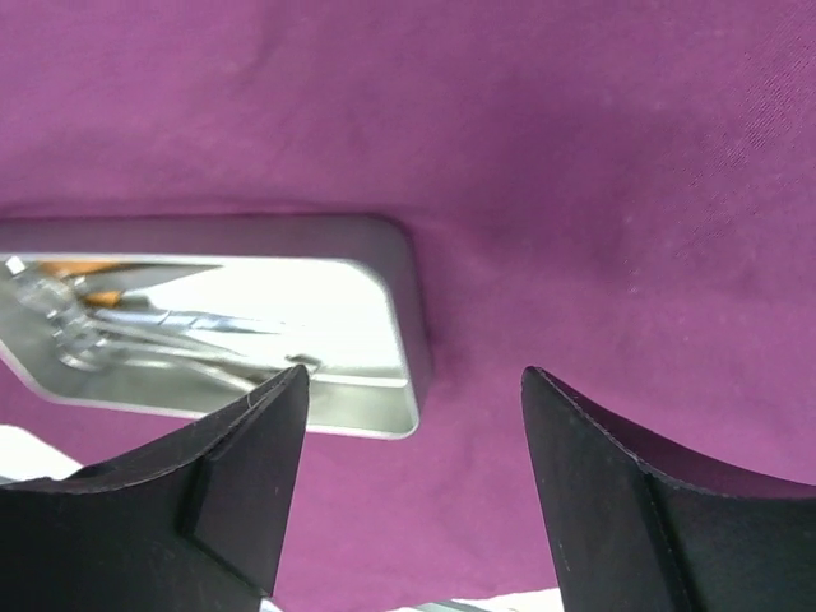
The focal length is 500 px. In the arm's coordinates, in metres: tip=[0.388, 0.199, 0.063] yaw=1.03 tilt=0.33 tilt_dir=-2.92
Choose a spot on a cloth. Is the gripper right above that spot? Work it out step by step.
Cloth: at (593, 166)
Spot straight below the gripper: (444, 286)
Gap right in the picture ≈ 0.043 m
Gap up in the picture ≈ 0.051 m
Picture right, in the arm's axes = (cos(yaw), sin(yaw)) = (cos(1.03), sin(1.03)) = (0.515, 0.857)
Picture up, in the arm's axes = (-sin(yaw), cos(yaw)) = (-0.857, 0.515)
Move = gap right × picture right + gap up × picture up = 0.043 × (0.515, 0.857) + 0.051 × (-0.857, 0.515) = (-0.022, 0.063) m
Target = tip + move = (0.388, 0.199) + (-0.022, 0.063) = (0.366, 0.262) m
Length of the move = √((-0.022)² + 0.063²) = 0.067 m
Lined up (within 0.02 m)? 0.067 ≥ 0.02, so no
